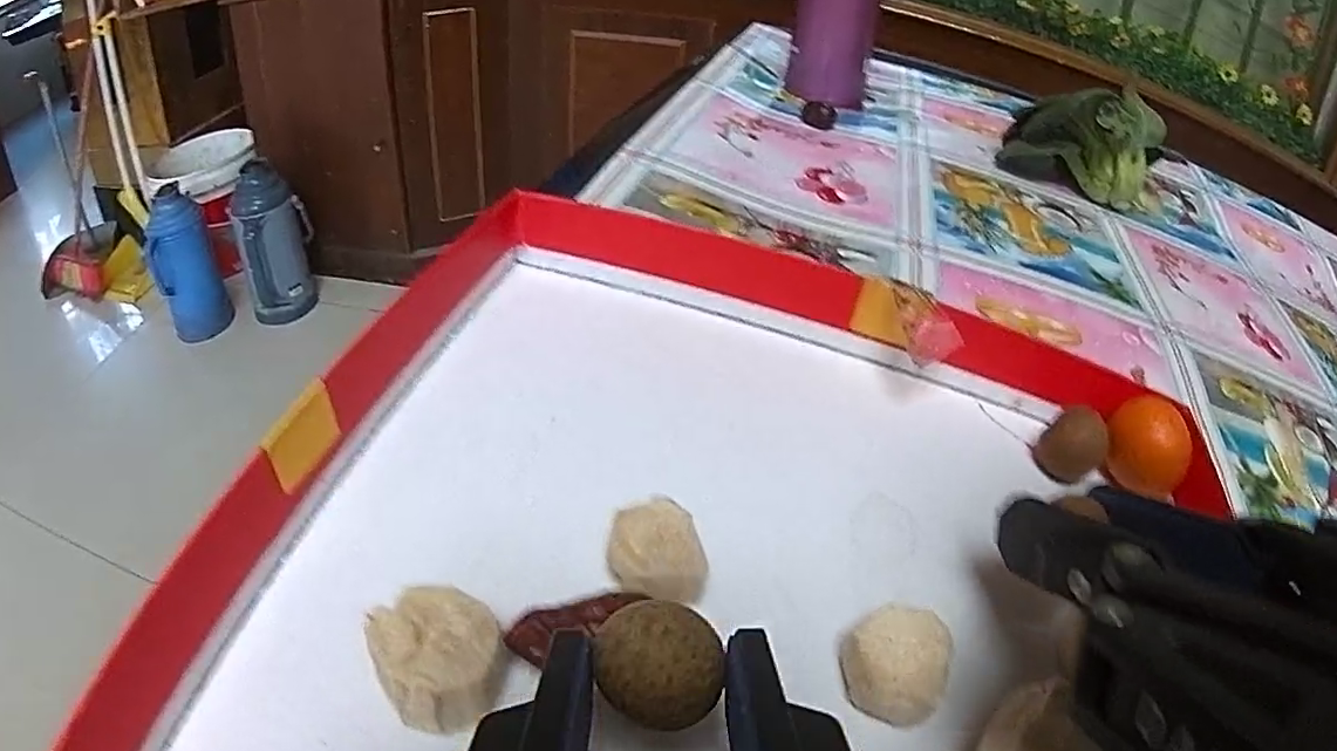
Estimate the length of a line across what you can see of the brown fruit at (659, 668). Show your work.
Actual span ≈ 2.2 cm
Edges: (659, 600), (659, 729)
Span in pixels = 729 - 600 = 129 px
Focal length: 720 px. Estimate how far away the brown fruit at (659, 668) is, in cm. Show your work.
Depth = focal length * actual span / span in pixels = 720 * 2.2 / 129 = 12.3 cm
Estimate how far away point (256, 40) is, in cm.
114.8
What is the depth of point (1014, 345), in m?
0.223
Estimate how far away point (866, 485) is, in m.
0.199
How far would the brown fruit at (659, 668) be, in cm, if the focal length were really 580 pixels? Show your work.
Depth = focal length * actual span / span in pixels = 580 * 2.2 / 129 = 9.9 cm
